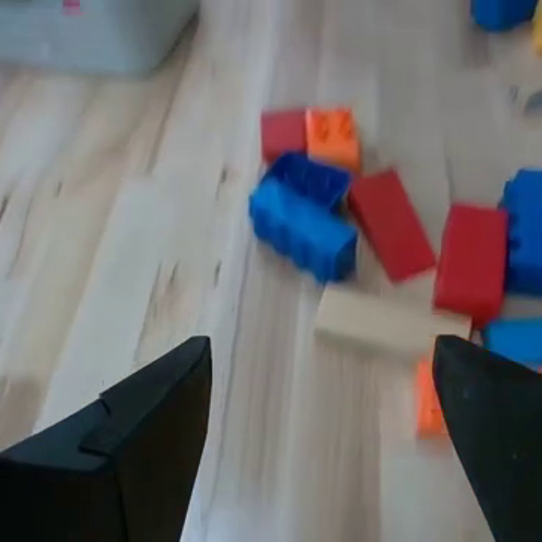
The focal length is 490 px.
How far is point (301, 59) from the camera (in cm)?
39.0
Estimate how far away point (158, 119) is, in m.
0.370
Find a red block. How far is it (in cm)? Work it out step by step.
Pixel: (381, 208)
Edges: (367, 178), (413, 275)
Size in the image = √((413 − 367)² + (275 − 178)²) = 107 px
True size ≈ 6.2 cm
Distance from the camera = focal length × true size / size in the image = 490 × 6.2 / 107 = 28.4 cm
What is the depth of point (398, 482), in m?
0.219
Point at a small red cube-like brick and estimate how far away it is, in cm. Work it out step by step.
Pixel: (468, 294)
Edges: (440, 261), (502, 269)
Size in the image = √((502 − 440)² + (269 − 261)²) = 63 px
True size ≈ 3.0 cm
Distance from the camera = focal length × true size / size in the image = 490 × 3.0 / 63 = 23.3 cm
